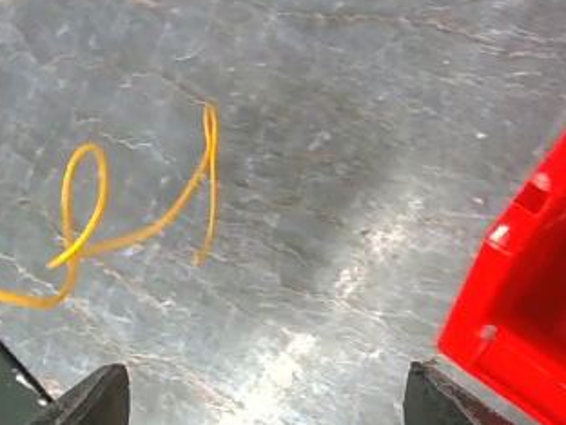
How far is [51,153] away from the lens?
14.29 inches

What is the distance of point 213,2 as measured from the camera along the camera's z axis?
341mm

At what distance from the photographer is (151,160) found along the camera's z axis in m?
0.34

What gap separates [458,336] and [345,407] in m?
0.07

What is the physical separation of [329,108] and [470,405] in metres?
0.21

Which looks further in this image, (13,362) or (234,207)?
(13,362)

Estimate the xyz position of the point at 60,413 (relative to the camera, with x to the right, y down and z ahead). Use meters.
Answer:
(-0.036, 0.032, 0.111)

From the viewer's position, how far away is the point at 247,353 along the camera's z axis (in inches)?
12.06

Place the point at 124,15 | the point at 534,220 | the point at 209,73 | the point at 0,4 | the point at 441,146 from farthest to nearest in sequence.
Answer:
the point at 0,4 > the point at 124,15 > the point at 209,73 > the point at 441,146 > the point at 534,220

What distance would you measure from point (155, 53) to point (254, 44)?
0.171 feet

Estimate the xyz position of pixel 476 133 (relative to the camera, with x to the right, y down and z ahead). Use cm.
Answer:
(7.6, -3.0, 28.5)

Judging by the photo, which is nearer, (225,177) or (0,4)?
(225,177)

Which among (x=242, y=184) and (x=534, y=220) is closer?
(x=534, y=220)

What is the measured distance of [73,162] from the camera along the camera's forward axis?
1.172 ft

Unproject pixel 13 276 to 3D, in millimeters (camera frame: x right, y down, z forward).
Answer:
(-139, 33, 361)

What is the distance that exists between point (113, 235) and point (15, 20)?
0.439ft

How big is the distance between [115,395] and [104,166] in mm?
233

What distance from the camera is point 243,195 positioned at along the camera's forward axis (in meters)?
0.32

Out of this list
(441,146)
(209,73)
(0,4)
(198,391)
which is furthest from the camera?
(0,4)

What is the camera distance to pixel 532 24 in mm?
284

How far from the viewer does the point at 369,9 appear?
12.24 inches

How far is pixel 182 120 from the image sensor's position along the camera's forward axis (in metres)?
0.34

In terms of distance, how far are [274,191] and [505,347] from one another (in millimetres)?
128
